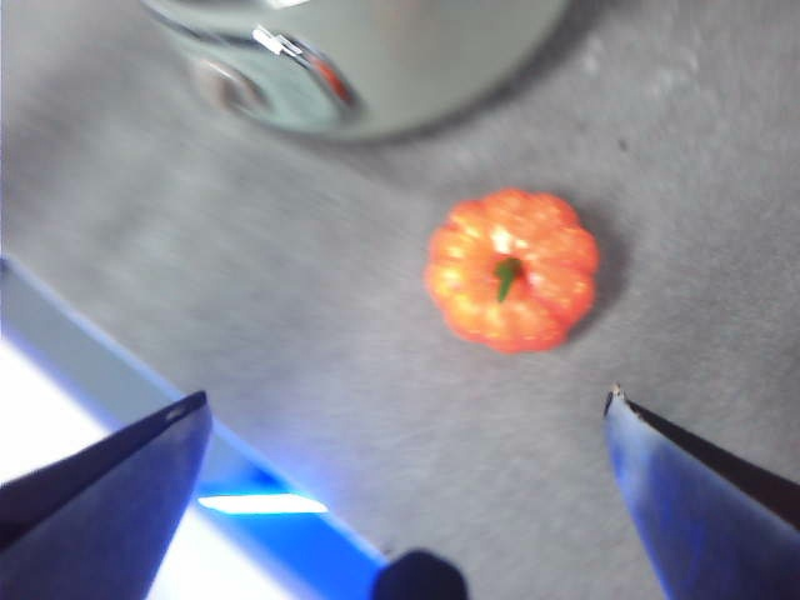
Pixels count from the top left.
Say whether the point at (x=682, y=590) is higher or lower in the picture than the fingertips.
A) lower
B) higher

A

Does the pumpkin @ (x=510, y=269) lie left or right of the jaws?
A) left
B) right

B

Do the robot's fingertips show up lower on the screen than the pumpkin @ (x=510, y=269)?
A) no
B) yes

B

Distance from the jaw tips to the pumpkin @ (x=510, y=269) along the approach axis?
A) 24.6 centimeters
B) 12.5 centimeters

B

